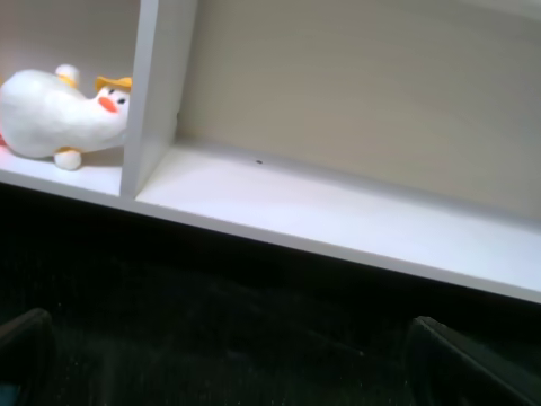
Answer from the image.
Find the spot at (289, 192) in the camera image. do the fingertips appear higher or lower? lower
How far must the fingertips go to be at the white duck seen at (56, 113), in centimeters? 27.8
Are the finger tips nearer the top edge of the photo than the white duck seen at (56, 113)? no
